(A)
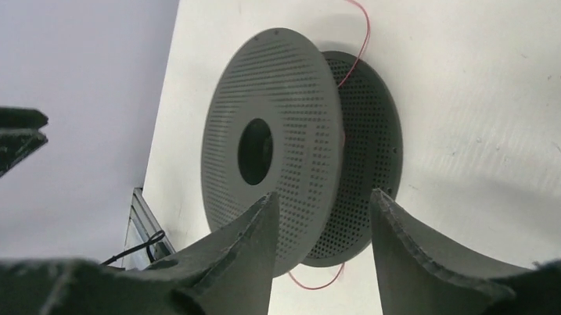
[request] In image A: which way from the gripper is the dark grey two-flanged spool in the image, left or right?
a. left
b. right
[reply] b
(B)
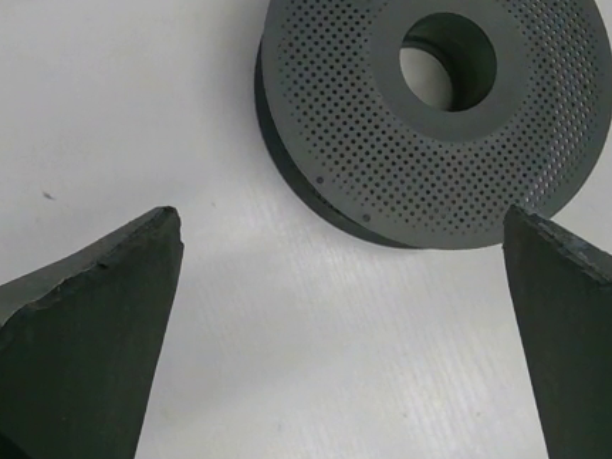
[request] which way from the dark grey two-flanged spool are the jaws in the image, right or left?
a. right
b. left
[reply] b
